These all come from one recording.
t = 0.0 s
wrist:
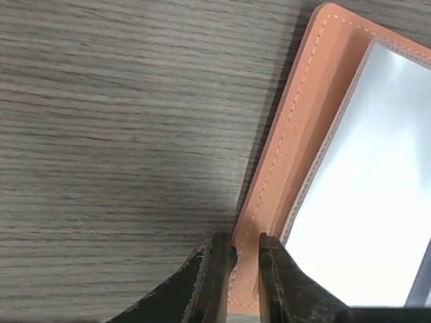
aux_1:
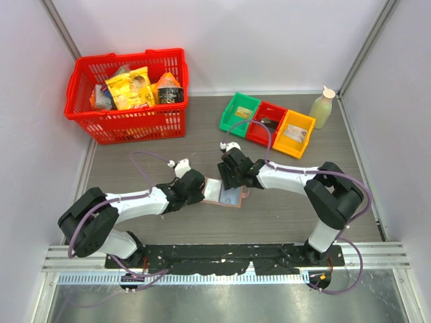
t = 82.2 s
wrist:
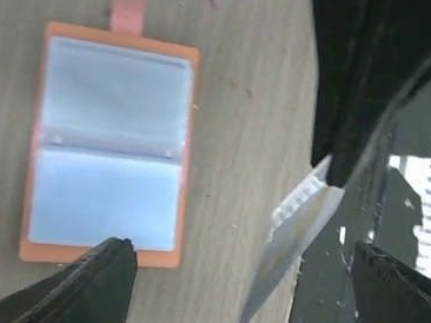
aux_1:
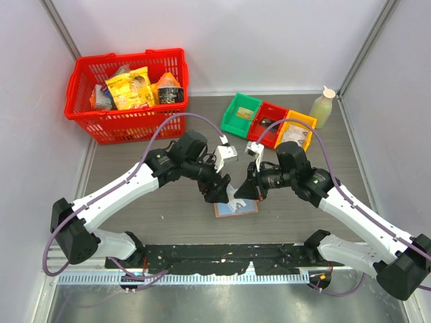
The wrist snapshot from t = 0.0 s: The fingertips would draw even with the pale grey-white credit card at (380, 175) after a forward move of 25 millimeters.
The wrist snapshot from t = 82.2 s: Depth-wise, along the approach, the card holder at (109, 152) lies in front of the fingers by 138 millimeters.
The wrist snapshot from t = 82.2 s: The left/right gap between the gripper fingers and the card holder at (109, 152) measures 91 millimeters to the left.
